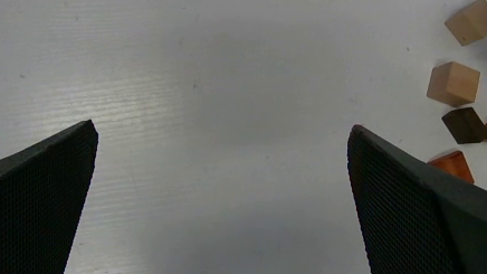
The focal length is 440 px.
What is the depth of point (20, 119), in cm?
34.9
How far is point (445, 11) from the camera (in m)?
0.43
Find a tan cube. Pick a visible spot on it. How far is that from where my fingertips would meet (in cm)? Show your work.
Where the fingertips would meet: pixel (218, 131), depth ≈ 14.9 cm
Tan cube: pixel (455, 81), depth ≈ 38.4 cm
Ahead = object depth - fingertip depth = 38.4 - 14.9 = 23.5 cm
Right of the fingertips ≈ 19.9 cm
Down from the fingertips ≈ -1.6 cm
Straight-line distance = √(ahead² + right² + down²) = √(23.5² + 19.9² + (-1.6)²) = 30.8 cm
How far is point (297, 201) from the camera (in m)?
0.37
